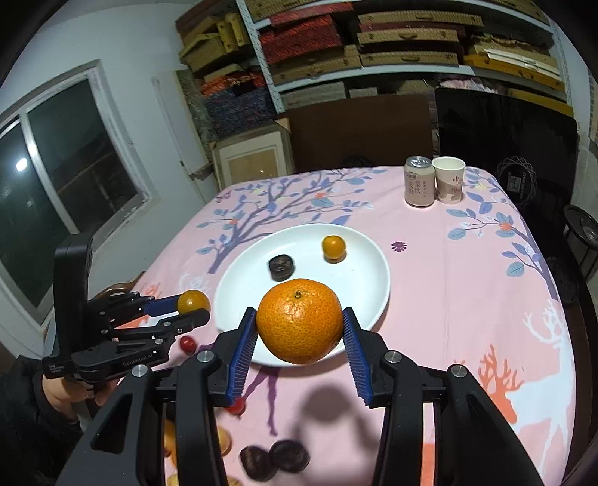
Calculate the distance from the can near x=420, y=181 to the spot at x=411, y=230.
(a) 0.047 meters
(b) 0.099 meters
(c) 0.207 meters
(b) 0.099 meters
Tell me the distance from the viewpoint to the can near x=420, y=181.
(a) 0.127 meters
(b) 0.381 meters
(c) 0.220 meters
(b) 0.381 meters
Judging by depth only, is the spot at x=226, y=162 nearer to the viewer than the spot at x=184, y=371?
(a) No
(b) Yes
(a) No
Depth reading at the spot at x=191, y=339?
(a) 0.306 meters
(b) 0.479 meters
(a) 0.306 meters
Tell me the distance between the spot at x=286, y=137 and the spot at x=468, y=142.
(a) 1.031 meters
(b) 2.132 meters
(c) 4.408 meters
(a) 1.031 meters
